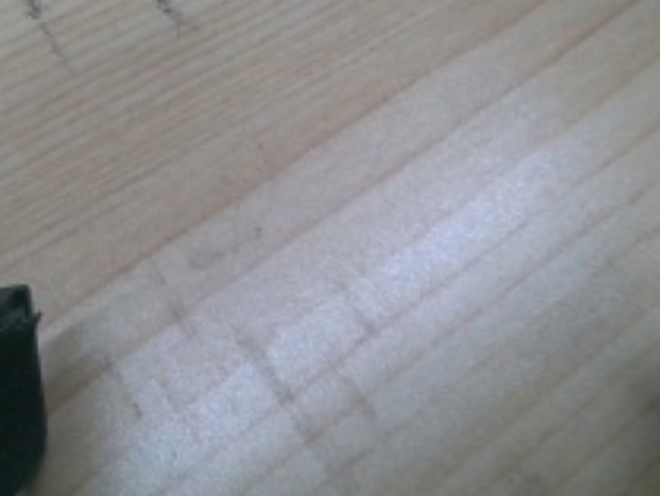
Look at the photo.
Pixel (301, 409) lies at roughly 10 centimetres from the camera.
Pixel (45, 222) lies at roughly 11 centimetres from the camera.
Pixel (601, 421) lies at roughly 10 centimetres from the camera.
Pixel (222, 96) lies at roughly 12 centimetres from the camera.
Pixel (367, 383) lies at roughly 10 centimetres from the camera.
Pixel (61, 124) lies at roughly 11 centimetres from the camera.
